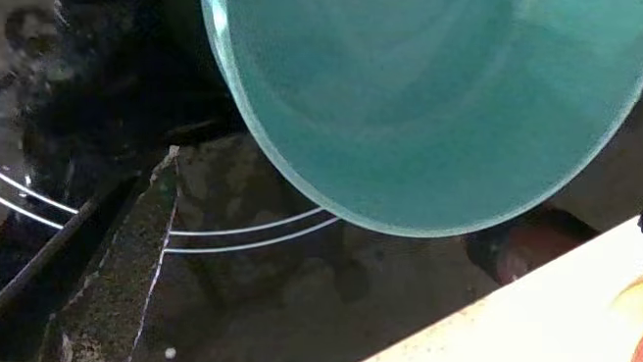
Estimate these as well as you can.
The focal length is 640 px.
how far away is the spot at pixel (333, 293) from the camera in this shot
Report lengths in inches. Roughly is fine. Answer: 9 inches
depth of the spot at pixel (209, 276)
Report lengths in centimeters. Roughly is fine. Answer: 20 centimeters
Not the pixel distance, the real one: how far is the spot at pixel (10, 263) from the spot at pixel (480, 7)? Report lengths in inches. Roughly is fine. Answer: 6 inches
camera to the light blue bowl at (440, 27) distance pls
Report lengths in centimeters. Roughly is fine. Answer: 20 centimeters
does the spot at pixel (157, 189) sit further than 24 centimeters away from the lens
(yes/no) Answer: no
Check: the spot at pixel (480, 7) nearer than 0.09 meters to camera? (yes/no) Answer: no
